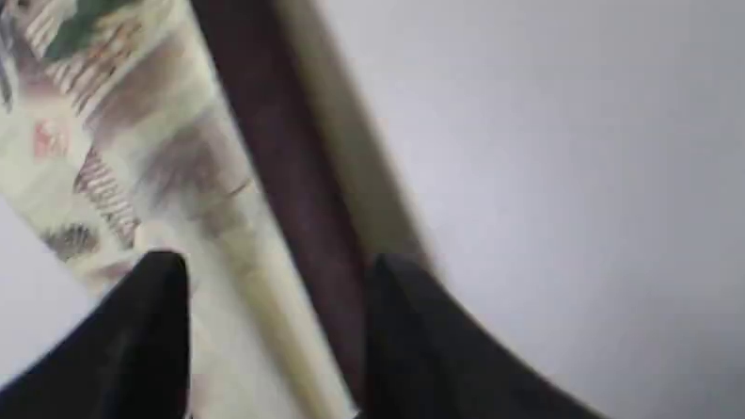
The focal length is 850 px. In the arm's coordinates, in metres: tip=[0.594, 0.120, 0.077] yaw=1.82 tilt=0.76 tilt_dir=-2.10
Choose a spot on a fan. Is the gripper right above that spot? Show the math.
Fan: pixel (118, 89)
Where the gripper would land: (475, 292)
Offset right in the image ≈ -0.108 m
Offset up in the image ≈ 0.055 m
Image right, in the arm's axes = (cos(yaw), sin(yaw)) = (cos(1.82), sin(1.82)) = (-0.247, 0.969)
Image up, in the arm's axes = (-sin(yaw), cos(yaw)) = (-0.969, -0.247)
Move = offset right × image right + offset up × image up = -0.108 × (-0.247, 0.969) + 0.055 × (-0.969, -0.247) = (-0.027, -0.118) m
Target = tip + move = (0.594, 0.120) + (-0.027, -0.118) = (0.567, 0.002) m
Length of the move = √((-0.027)² + (-0.118)²) = 0.121 m
Lined up (within 0.02 m)? 0.121 ≥ 0.02, so no
